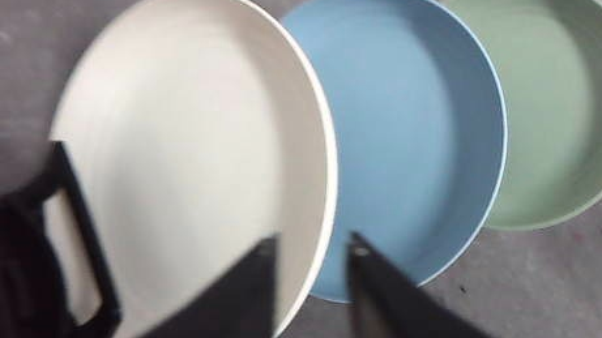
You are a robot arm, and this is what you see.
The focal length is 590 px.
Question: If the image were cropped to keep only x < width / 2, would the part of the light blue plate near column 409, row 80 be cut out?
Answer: yes

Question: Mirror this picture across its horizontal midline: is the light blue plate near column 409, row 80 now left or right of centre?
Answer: right

